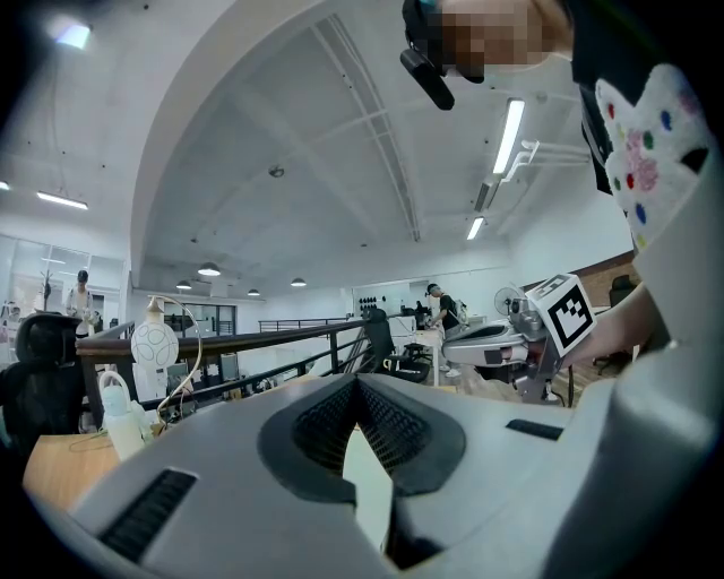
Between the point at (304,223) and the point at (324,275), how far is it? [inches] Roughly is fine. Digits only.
84

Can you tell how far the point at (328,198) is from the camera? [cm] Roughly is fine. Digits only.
290

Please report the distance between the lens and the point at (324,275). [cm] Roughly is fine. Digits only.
542

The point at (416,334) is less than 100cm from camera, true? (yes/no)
No

